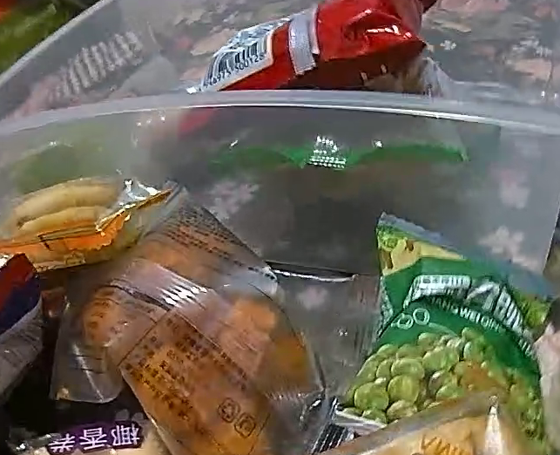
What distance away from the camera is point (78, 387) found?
0.423ft

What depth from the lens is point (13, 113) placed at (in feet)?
0.797

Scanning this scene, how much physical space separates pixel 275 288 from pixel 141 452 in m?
0.054

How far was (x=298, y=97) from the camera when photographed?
141 mm

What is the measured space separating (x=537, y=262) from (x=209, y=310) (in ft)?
0.318

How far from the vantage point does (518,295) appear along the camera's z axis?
141mm

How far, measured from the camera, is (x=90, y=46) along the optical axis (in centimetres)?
28.4

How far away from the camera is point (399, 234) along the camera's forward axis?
0.501ft

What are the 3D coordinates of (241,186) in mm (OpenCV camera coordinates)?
(-12, -13, 173)

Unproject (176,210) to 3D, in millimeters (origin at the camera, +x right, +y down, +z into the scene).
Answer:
(-30, -6, 156)

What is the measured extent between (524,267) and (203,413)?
0.102m

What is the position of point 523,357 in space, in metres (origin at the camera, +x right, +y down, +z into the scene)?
(0.064, 0.033, 0.129)

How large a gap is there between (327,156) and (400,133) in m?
0.023

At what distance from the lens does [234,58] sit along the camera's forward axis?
0.587ft

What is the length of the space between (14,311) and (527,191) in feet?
0.449

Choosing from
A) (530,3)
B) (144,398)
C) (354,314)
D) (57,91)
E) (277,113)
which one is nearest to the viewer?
(144,398)

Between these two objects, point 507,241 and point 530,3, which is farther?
point 530,3

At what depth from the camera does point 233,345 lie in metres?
0.124

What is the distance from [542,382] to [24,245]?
15.1cm

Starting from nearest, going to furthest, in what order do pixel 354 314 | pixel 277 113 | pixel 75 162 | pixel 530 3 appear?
pixel 277 113, pixel 354 314, pixel 75 162, pixel 530 3

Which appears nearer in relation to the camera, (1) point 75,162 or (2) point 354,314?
(2) point 354,314

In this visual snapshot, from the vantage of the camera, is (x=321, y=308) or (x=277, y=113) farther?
(x=321, y=308)

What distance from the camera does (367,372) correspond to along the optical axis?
0.124 metres
